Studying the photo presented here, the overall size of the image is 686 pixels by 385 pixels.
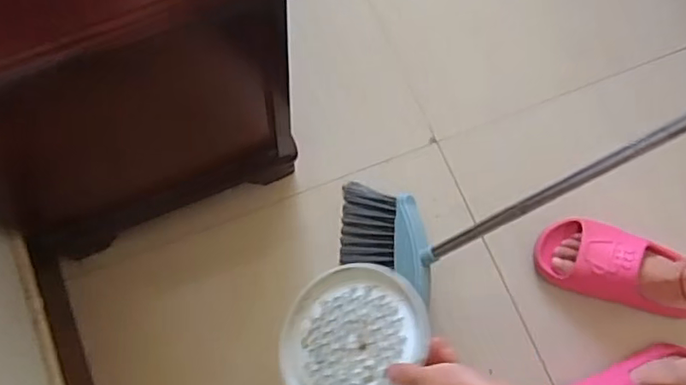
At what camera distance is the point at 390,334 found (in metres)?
0.514

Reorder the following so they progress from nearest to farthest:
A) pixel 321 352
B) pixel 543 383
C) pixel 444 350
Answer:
pixel 444 350 → pixel 321 352 → pixel 543 383

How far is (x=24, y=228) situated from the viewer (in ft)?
2.340

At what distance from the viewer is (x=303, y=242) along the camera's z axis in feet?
3.310

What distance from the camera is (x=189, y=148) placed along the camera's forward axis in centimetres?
75.9

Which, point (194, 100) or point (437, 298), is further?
point (437, 298)

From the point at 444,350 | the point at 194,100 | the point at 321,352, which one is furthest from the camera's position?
the point at 194,100

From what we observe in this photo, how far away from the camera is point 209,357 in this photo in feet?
3.171

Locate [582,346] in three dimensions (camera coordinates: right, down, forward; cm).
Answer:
(35.4, 22.9, 86.3)

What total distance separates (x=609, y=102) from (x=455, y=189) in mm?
296

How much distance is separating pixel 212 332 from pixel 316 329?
49.1 centimetres

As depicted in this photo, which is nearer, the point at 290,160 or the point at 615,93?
the point at 290,160

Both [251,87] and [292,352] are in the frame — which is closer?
[292,352]

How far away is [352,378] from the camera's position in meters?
0.507

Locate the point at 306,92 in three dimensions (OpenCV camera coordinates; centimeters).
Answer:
(-6.1, -16.3, 94.4)

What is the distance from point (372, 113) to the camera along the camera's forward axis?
3.192 ft

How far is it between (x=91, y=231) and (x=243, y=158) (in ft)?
0.750

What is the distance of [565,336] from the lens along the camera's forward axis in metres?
0.870

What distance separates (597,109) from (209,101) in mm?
611

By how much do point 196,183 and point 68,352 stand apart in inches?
13.35

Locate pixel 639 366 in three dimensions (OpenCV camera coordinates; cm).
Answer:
(39.7, 23.4, 78.5)

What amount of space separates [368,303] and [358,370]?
6.3 cm

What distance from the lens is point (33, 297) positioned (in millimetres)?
691
